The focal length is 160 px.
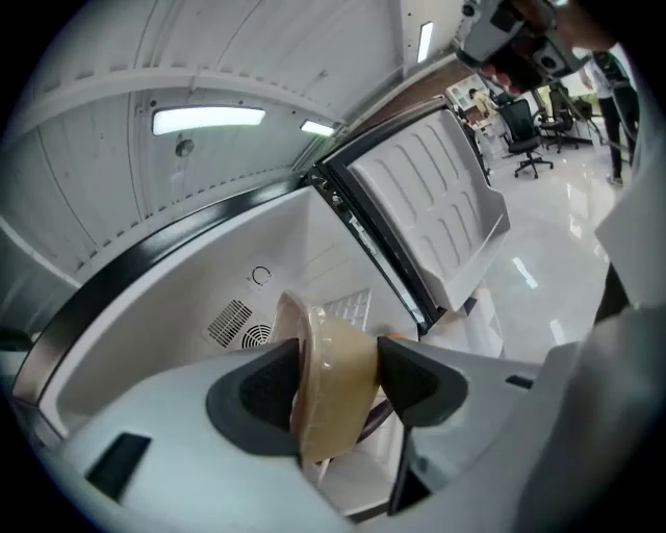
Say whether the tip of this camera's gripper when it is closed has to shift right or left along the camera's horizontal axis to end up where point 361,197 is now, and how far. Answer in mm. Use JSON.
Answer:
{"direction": "right", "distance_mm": 37}

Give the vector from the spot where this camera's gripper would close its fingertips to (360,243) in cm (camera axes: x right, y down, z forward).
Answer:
(4.1, -9.3, 18.6)

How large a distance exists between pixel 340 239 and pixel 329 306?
187 mm

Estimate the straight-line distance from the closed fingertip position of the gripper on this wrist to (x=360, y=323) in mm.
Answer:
184

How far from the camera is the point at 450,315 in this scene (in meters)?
0.37

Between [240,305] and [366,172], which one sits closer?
[366,172]

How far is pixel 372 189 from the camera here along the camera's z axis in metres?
0.25

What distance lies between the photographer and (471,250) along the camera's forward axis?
1.171ft

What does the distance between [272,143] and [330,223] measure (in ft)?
10.83

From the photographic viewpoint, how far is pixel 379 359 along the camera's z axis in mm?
85

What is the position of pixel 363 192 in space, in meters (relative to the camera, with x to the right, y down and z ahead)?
(0.049, -0.122, 0.250)

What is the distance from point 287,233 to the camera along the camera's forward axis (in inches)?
12.54

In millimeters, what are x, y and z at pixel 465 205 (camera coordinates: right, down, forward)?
(333, -149, 319)

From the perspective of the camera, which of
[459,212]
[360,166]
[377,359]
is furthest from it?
[459,212]

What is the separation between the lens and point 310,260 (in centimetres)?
34.5

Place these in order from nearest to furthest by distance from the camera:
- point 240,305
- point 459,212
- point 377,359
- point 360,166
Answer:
point 377,359, point 360,166, point 240,305, point 459,212

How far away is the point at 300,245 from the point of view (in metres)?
0.33

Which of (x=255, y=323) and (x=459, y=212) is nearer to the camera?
(x=255, y=323)

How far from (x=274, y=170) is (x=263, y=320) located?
4301mm

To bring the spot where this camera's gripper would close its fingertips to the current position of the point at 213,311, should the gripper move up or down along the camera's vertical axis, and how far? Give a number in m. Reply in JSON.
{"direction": "down", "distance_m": 0.035}

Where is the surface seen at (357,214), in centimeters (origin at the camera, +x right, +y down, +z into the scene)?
(3.9, -8.5, 26.3)

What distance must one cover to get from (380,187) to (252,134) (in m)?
2.81

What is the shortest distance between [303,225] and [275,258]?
12.4 cm

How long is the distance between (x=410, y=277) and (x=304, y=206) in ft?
0.82

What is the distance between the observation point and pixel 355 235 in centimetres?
29.0

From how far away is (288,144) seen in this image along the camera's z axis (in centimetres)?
285.5
